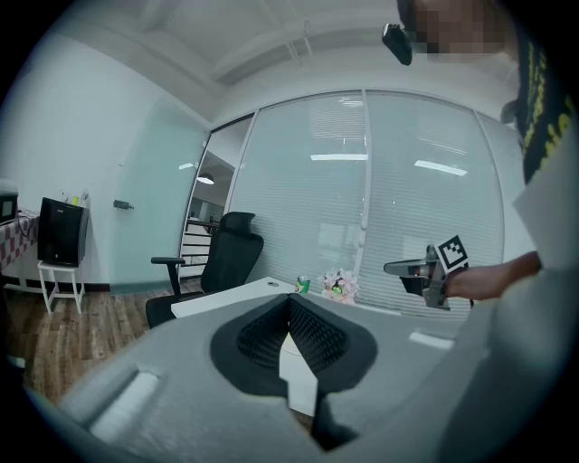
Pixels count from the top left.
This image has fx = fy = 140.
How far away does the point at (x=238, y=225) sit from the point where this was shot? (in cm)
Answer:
93.8 cm.
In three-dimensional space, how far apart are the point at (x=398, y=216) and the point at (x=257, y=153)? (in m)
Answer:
1.228 m.
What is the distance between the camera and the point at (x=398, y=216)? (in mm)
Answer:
666 mm.
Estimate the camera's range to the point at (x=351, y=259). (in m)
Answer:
0.750 m.
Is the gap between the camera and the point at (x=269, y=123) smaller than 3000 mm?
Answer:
Yes.
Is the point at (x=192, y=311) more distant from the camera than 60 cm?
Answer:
No.
